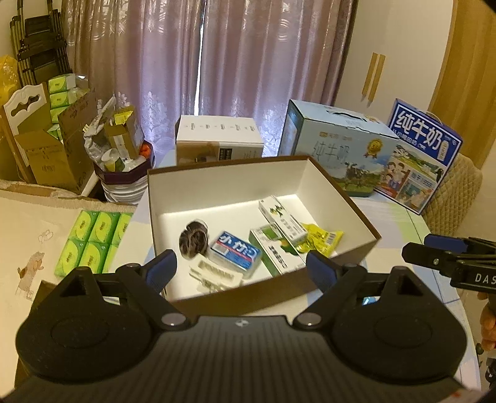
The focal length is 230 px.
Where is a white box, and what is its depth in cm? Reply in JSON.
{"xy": [204, 139], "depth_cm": 45.7}
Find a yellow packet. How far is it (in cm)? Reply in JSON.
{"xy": [324, 241], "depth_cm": 43.2}
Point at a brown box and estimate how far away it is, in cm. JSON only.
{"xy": [64, 165], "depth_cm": 78.7}
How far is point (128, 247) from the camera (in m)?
0.40
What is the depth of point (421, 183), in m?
0.53
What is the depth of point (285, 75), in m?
1.25
